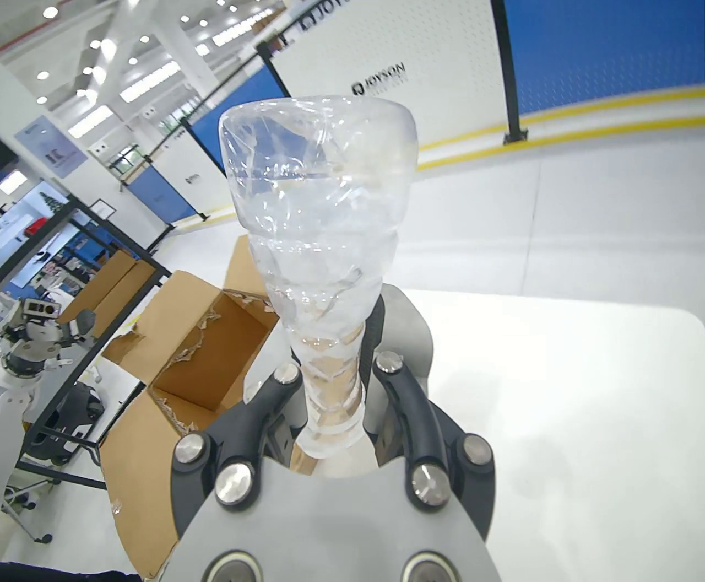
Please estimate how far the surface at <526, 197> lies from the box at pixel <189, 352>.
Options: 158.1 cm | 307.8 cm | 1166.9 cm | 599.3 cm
158.1 cm
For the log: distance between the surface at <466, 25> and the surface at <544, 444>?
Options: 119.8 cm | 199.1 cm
199.1 cm
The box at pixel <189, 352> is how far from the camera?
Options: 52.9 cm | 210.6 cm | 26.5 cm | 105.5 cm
52.9 cm
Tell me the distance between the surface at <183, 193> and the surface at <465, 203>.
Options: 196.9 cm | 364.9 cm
364.9 cm
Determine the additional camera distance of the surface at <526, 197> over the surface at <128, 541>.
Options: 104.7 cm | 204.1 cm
104.7 cm
